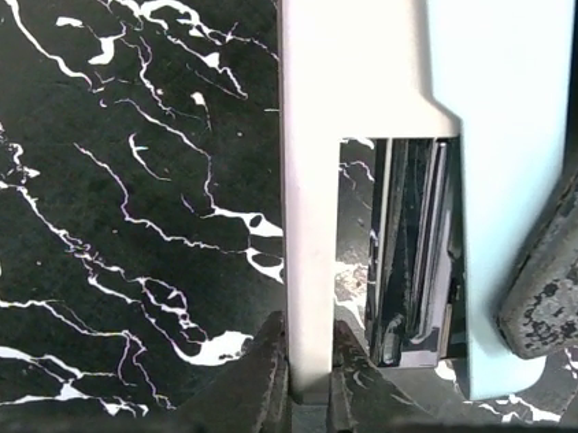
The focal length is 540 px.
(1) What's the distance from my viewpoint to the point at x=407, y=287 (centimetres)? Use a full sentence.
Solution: The distance from the camera to the point at x=407, y=287 is 11.3 centimetres.
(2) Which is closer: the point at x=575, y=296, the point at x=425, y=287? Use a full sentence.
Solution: Looking at the point at x=575, y=296 and the point at x=425, y=287, what sits nearer the lens is the point at x=575, y=296.
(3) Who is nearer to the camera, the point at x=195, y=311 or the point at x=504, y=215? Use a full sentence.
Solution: The nearer to the camera, of the point at x=195, y=311 and the point at x=504, y=215, is the point at x=504, y=215.
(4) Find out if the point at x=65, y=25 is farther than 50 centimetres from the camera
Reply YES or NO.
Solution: NO
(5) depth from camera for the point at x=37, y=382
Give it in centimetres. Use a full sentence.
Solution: The point at x=37, y=382 has a depth from the camera of 23.9 centimetres.
